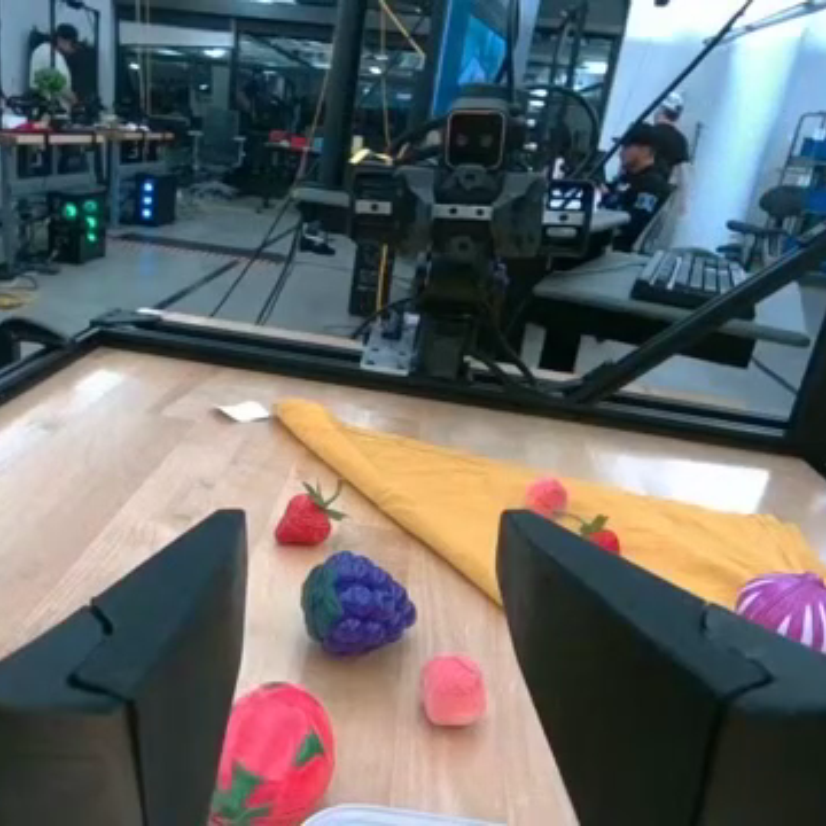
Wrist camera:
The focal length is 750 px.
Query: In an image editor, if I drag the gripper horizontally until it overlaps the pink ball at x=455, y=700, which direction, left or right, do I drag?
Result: Right.
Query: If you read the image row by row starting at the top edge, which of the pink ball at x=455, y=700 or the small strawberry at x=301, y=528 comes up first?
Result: The small strawberry.
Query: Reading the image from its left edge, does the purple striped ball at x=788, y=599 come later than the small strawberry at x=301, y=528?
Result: Yes.
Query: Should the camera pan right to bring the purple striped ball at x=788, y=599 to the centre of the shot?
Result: Yes.
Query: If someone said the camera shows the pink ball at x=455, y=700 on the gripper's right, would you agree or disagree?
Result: Agree.
